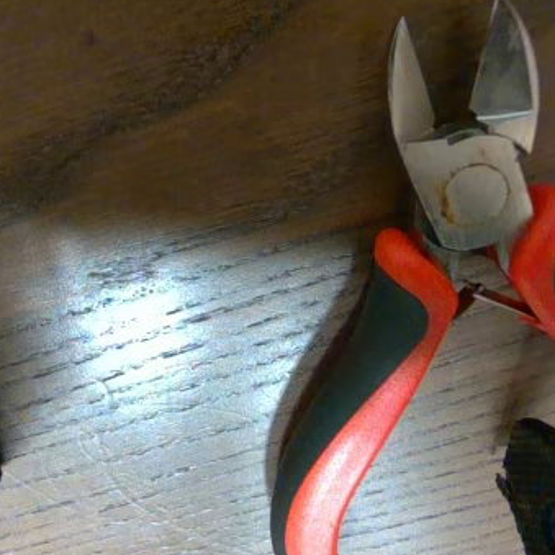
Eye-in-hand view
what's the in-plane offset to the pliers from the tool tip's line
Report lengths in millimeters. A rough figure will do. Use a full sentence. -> To point right at the pliers, I need to shift 31 mm to the right and 50 mm up.
